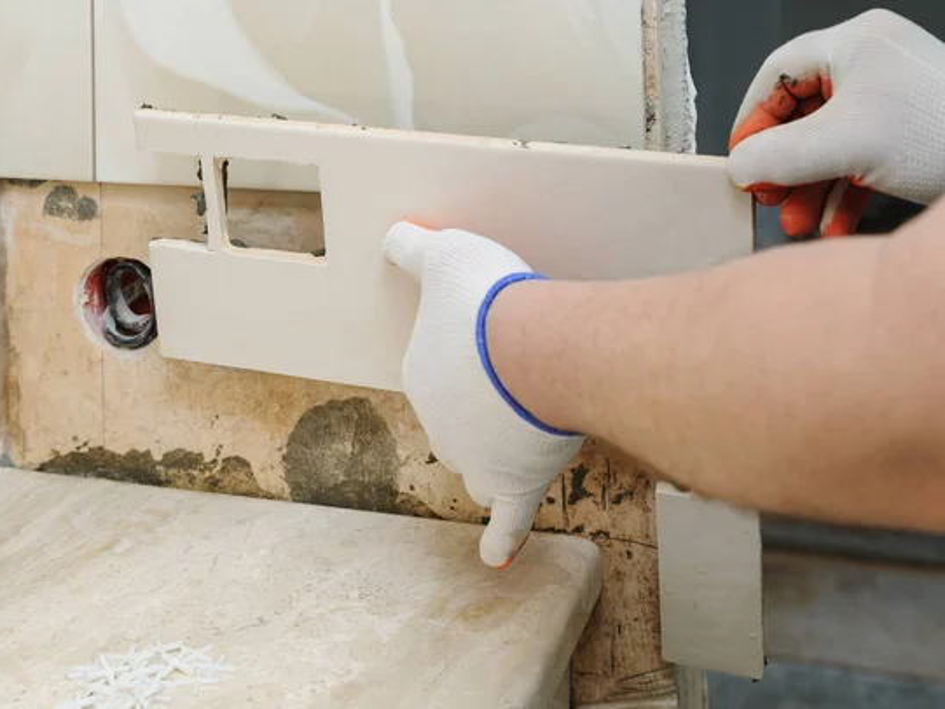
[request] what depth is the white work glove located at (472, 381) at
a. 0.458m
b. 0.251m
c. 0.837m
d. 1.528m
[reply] c
